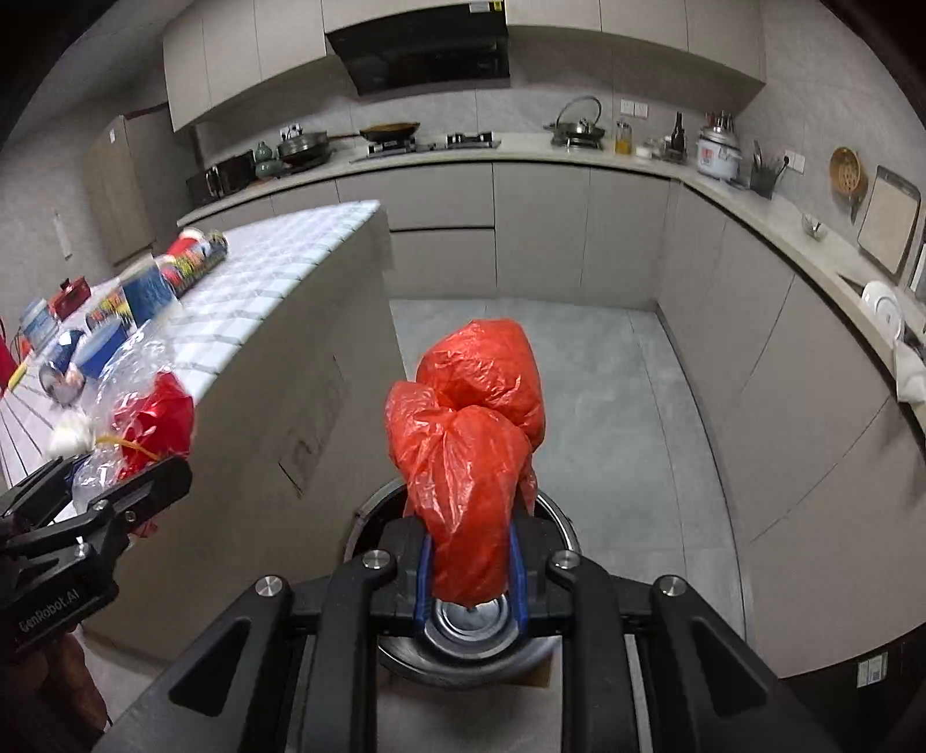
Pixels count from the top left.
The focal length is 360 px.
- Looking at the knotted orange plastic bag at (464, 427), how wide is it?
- around 42 mm
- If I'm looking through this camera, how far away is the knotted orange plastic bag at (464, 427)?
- around 112 mm
